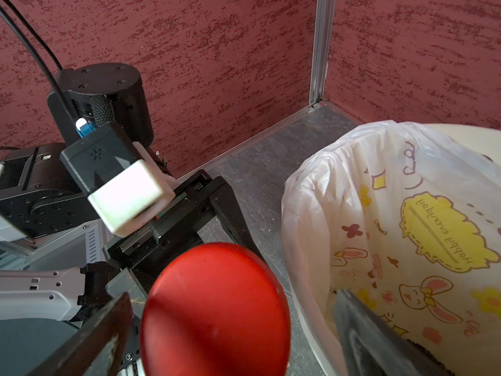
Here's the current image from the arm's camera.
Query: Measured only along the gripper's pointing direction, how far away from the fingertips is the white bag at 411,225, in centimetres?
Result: 15.8 centimetres along the approach axis.
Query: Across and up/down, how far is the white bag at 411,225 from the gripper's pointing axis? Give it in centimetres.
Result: Shift 22.4 centimetres right and 7.6 centimetres down.
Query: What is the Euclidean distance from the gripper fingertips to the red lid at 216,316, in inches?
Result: Around 0.4 inches to the red lid at 216,316.
